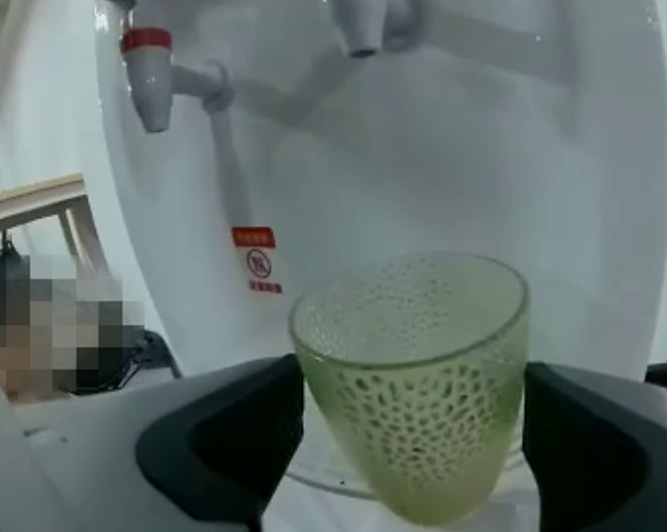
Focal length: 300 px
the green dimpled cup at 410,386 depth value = 6.4 cm
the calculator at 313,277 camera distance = no calculator in this image
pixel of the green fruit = not visible
